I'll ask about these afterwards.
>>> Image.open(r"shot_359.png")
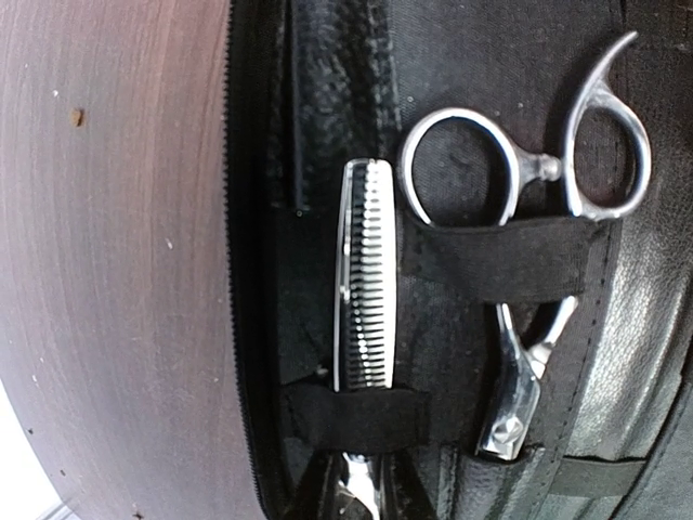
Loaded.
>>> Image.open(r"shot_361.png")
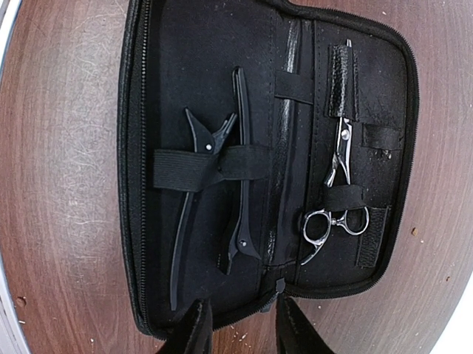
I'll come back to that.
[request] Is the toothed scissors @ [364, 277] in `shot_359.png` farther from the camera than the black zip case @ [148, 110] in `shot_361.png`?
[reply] No
